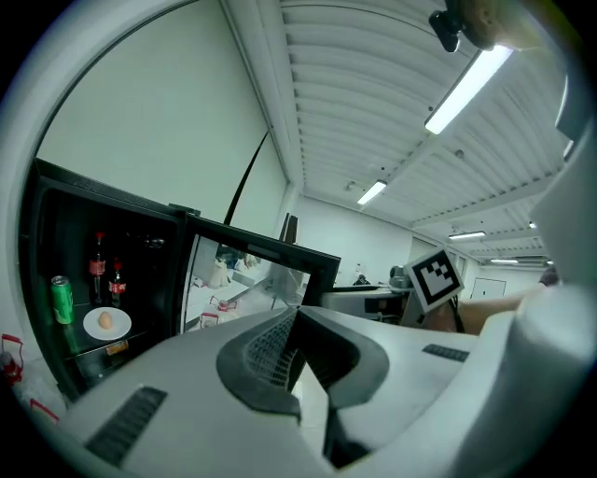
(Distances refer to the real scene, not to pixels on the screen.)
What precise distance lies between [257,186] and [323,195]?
2.609m

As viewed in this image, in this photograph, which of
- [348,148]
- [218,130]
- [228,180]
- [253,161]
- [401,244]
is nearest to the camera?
[218,130]

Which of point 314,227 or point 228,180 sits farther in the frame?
point 314,227

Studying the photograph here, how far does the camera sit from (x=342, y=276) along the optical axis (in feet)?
12.845

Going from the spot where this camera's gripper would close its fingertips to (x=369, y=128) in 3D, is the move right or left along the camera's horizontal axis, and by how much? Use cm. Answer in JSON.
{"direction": "right", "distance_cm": 99.5}

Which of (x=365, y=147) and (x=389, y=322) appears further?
(x=365, y=147)

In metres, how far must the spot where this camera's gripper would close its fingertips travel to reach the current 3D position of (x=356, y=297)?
0.098

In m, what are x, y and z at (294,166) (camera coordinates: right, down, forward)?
(-0.069, -1.572, 2.823)

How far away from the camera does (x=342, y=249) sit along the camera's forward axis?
402.8 centimetres

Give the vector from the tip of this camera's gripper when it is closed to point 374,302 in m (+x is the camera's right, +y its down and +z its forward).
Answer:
(0.094, 0.030, 0.054)

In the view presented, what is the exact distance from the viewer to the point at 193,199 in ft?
3.396

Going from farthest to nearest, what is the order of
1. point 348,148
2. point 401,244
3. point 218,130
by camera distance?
point 401,244 → point 348,148 → point 218,130

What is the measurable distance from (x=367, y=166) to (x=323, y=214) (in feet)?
6.629

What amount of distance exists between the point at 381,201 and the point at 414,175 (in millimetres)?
1355

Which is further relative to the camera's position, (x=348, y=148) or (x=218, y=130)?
(x=348, y=148)

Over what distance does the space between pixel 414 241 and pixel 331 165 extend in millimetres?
3636

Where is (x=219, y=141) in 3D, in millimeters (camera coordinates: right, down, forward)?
(-716, -908, 1047)

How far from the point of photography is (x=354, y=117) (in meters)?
1.452

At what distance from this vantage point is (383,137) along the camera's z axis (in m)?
1.581

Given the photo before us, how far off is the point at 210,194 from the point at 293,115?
1634 mm

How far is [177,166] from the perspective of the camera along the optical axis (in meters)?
0.756

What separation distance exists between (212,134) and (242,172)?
2.224 ft

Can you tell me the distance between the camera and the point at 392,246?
389.9 centimetres

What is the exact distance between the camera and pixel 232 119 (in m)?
1.054

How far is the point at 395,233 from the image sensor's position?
3.932 meters

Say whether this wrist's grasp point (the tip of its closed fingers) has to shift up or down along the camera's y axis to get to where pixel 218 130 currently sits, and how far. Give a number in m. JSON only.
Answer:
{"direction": "up", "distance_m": 1.029}

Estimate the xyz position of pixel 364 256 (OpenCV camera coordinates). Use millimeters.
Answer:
(1979, 488, 3940)
